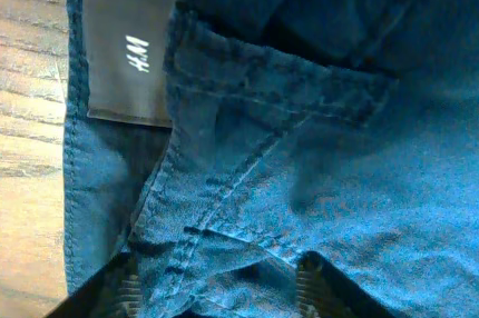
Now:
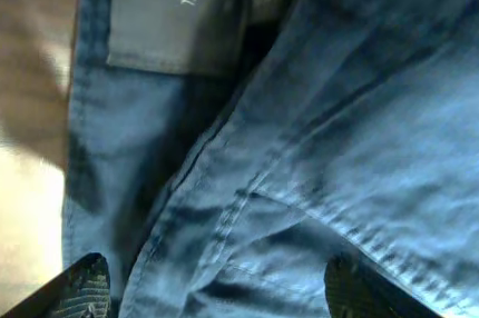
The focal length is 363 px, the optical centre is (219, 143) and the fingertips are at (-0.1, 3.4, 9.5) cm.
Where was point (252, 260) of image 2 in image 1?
[222, 295]
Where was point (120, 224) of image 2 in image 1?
[107, 248]
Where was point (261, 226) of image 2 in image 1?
[219, 262]
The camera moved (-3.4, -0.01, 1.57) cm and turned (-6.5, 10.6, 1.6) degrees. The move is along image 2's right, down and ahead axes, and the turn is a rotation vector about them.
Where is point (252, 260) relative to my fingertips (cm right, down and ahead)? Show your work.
Same point in image 1: (222, 295)
Lens distortion: small
Corrected for the turn = (222, 295) rotated by (6.5, -10.6, -1.6) degrees = (159, 251)
Disparity in x = 159 - 252 = -93 px
Pixels from centre = 159 - 219 = -60 px
Depth = (focal length · move right - pixels from centre · move ahead) / disparity = (363 · (-3.4) - (-60) · 1.57) / (-93) = (-1234.2 - (-94.2)) / (-93) = -1140 / (-93) = 12.3 cm
Right of the camera = (x - centre x) · depth / focal length = (252 - 219) · 12.3 / 363 = 1.1 cm
Down from the camera = (y - centre y) · depth / focal length = (260 - 143) · 12.3 / 363 = 4.0 cm
From the fingertips = (right, down, depth) - fingertips = (1.1, 4.0, 12.3) - (-0.1, 3.4, 9.5) = (1.2, 0.6, 2.8) cm
Would closing now pinch that exact spot? no
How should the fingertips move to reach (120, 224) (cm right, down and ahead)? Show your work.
Same point in image 1: (107, 248)
Lens distortion: small
Corrected for the turn = (107, 248) rotated by (6.5, -10.6, -1.6) degrees = (35, 215)
Disparity in x = 35 - 120 = -85 px
Pixels from centre = 35 - 219 = -184 px
Depth = (focal length · move right - pixels from centre · move ahead) / disparity = (363 · (-3.4) - (-184) · 1.57) / (-85) = (-1234.2 - (-288.88)) / (-85) = -945.32 / (-85) = 11.1 cm
Right of the camera = (x - centre x) · depth / focal length = (120 - 219) · 11.1 / 363 = -3.0 cm
Down from the camera = (y - centre y) · depth / focal length = (224 - 143) · 11.1 / 363 = 2.5 cm
From the fingertips = (right, down, depth) - fingertips = (-3.0, 2.5, 11.1) - (-0.1, 3.4, 9.5) = (-2.9, -0.9, 1.6) cm
Would closing now pinch that exact spot? no
